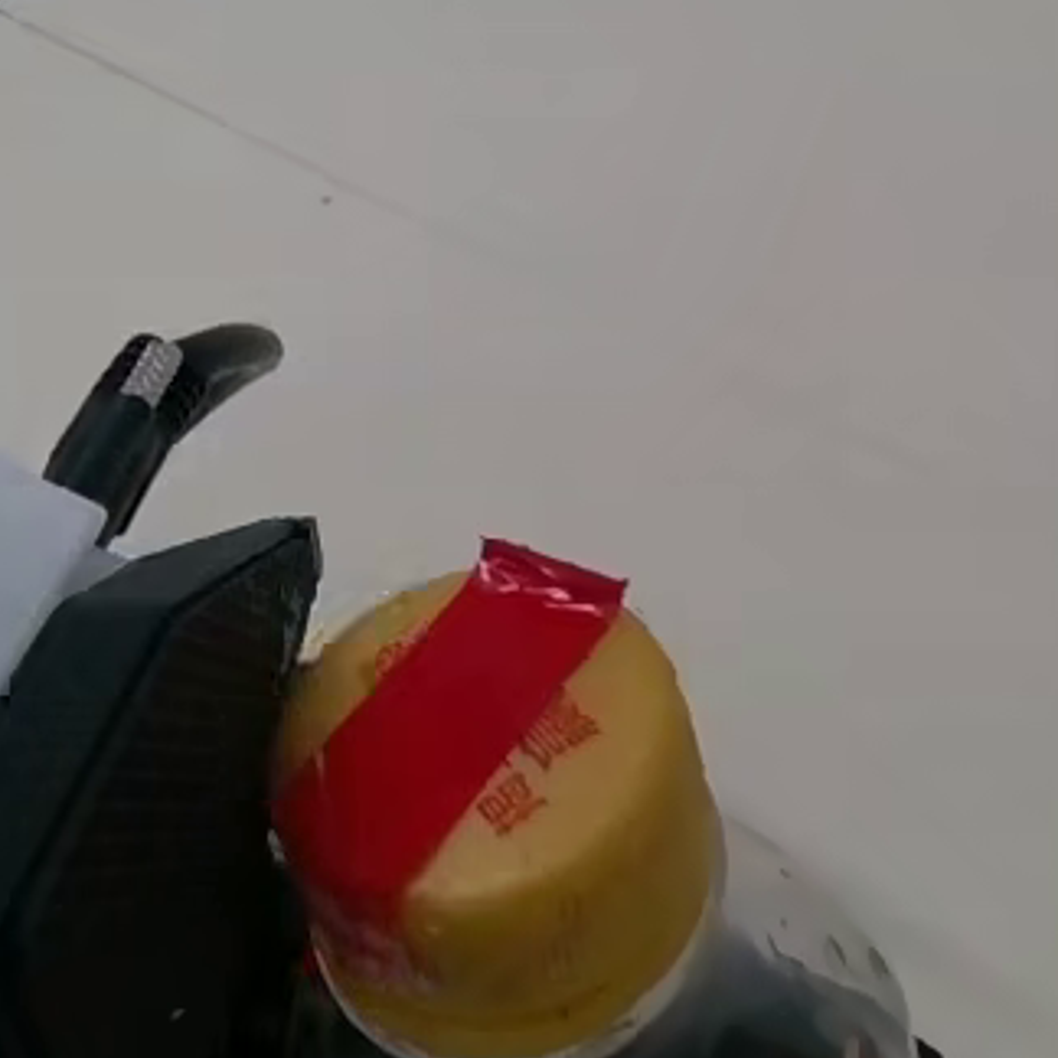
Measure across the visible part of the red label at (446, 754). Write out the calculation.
Real span ≈ 2.8 cm
Opposite edges: (326, 899), (595, 575)
Apparent span = √((595 − 326)² + (899 − 575)²) = 421 px
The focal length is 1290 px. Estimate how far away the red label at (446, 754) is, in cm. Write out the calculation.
Distance from the camera = focal length × real span / apparent span = 1290 × 2.8 / 421 = 8.6 cm
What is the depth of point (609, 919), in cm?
8.0
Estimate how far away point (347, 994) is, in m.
0.084
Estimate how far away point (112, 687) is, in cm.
6.9
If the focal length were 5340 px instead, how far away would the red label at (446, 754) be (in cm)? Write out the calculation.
Distance from the camera = focal length × real span / apparent span = 5340 × 2.8 / 421 = 35.5 cm
